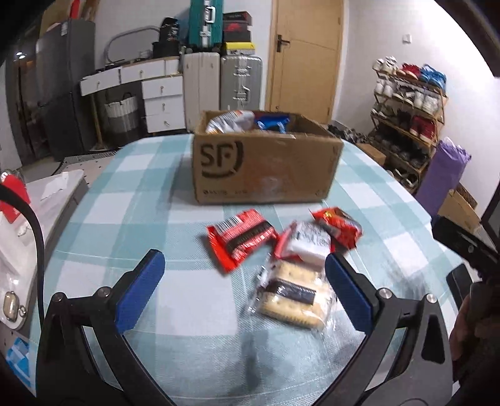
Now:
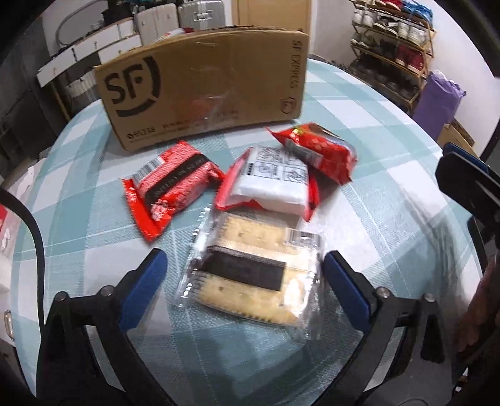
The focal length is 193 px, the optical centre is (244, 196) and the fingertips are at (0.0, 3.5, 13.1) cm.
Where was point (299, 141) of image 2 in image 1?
[328, 220]
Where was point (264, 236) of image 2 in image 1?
[303, 275]
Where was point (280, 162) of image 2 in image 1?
[315, 233]
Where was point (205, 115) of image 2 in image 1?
[264, 190]
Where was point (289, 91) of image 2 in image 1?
[323, 181]
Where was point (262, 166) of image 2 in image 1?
[304, 234]
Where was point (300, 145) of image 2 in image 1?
[328, 223]
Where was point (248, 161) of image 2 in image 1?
[296, 230]
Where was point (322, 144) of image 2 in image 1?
[341, 224]
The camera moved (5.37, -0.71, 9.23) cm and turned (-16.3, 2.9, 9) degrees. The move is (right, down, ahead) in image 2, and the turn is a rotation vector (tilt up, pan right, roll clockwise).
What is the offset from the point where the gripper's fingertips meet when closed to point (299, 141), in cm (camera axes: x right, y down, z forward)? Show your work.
Same point in image 1: (328, 220)
Lens distortion: too large to triangulate
Depth ≈ 14.8 cm
Right of the camera ≈ 4.5 cm
Down from the camera ≈ -4.5 cm
From the fingertips = (right, down, depth) - fingertips = (4.5, -4.5, 14.8) - (0.0, 3.5, 13.1) = (4.5, -8.0, 1.7) cm
Is that point where the fingertips would close? no
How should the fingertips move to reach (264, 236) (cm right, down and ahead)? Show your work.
Same point in image 1: (303, 275)
Lens distortion: too large to triangulate
Depth ≈ 12.3 cm
Right of the camera = (x - centre x) × depth / focal length = (264 - 244) × 12.3 / 193 = 1.3 cm
Down from the camera = (y - centre y) × depth / focal length = (236 - 196) × 12.3 / 193 = 2.5 cm
From the fingertips = (right, down, depth) - fingertips = (1.3, 2.5, 12.3) - (0.0, 3.5, 13.1) = (1.3, -1.0, -0.8) cm
Is that point where the fingertips would close? maybe
